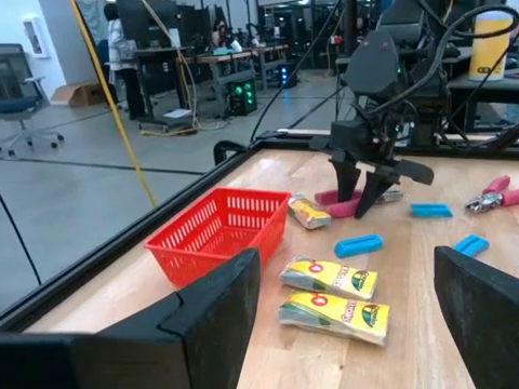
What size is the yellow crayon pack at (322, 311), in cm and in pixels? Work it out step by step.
True size ≈ 9.0 cm
Opposite edges: (285, 303), (387, 326)
Size in pixels = √((387 - 285)² + (326 - 303)²) = 105 px
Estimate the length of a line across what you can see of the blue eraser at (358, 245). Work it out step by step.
True size ≈ 5.8 cm
Opposite edges: (334, 250), (382, 241)
Size in pixels = √((382 - 334)² + (250 - 241)²) = 49 px
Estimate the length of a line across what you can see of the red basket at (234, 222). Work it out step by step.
True size ≈ 14.9 cm
Opposite edges: (152, 250), (285, 214)
Size in pixels = √((285 - 152)² + (250 - 214)²) = 138 px
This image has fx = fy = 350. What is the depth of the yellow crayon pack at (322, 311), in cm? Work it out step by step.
Depth = focal length × true size / size in pixels = 350 × 9.0 / 105 = 30.0 cm
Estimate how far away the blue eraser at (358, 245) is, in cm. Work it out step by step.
Depth = focal length × true size / size in pixels = 350 × 5.8 / 49 = 41.4 cm
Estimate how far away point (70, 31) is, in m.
5.010
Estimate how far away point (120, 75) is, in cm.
432.6
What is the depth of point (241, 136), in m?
3.960
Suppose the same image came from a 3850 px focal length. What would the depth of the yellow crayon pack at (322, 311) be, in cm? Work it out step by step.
Depth = focal length × true size / size in pixels = 3850 × 9.0 / 105 = 330.0 cm
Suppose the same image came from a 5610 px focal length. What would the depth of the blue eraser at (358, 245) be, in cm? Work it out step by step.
Depth = focal length × true size / size in pixels = 5610 × 5.8 / 49 = 664.0 cm
